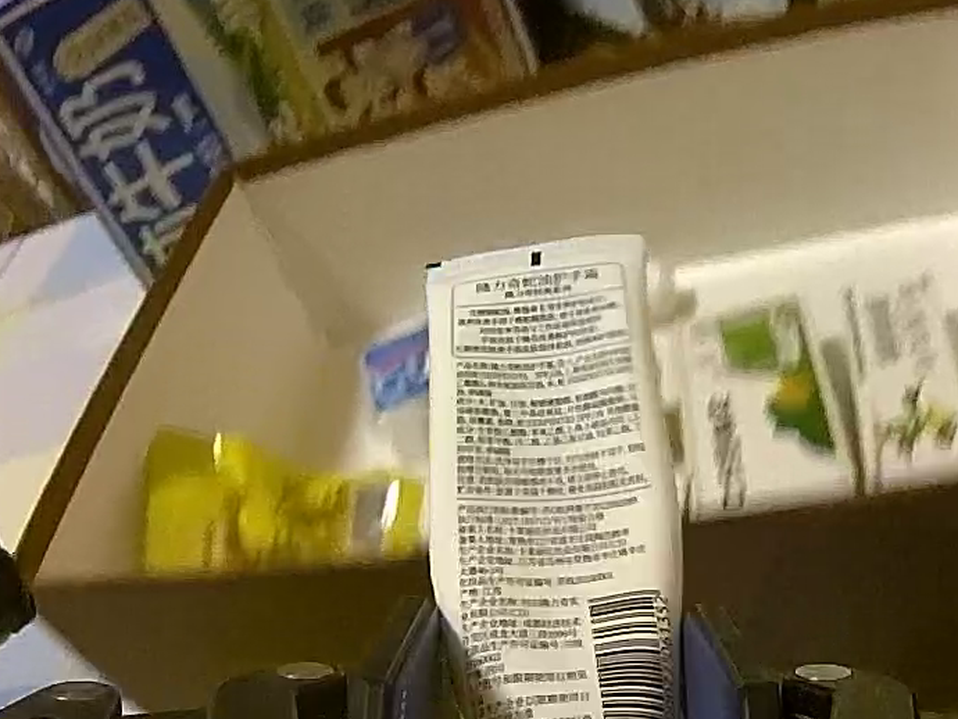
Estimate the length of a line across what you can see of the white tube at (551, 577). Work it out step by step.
Physical span ≈ 3.5 cm
Endpoints: (433, 583), (677, 571)
Apparent span = sqrt((677 - 433)^2 + (583 - 571)^2) = 244 px
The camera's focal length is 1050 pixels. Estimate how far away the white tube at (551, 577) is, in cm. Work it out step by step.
Depth = focal length * physical span / apparent span = 1050 * 3.5 / 244 = 15.1 cm
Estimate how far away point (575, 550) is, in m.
0.151
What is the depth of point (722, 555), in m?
0.241
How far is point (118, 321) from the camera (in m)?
0.637
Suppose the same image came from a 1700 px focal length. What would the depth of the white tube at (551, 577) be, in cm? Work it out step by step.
Depth = focal length * physical span / apparent span = 1700 * 3.5 / 244 = 24.4 cm
